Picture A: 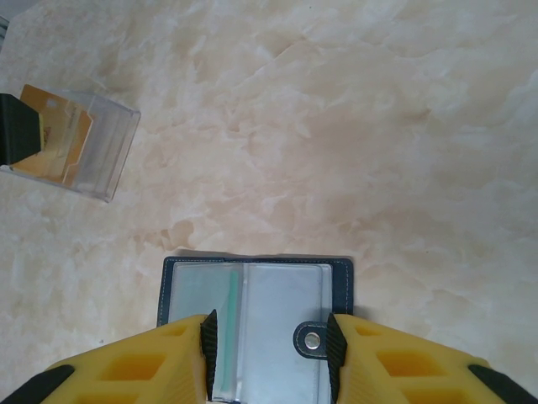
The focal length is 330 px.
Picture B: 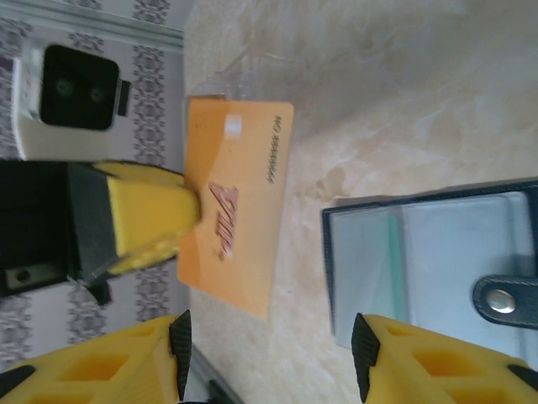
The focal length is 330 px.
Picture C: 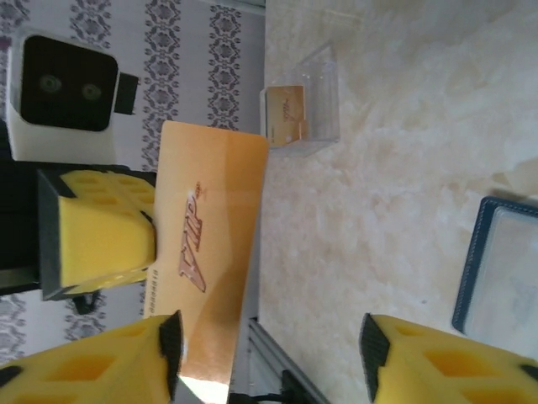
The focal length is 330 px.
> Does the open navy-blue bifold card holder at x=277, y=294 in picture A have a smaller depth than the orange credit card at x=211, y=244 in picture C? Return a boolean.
false
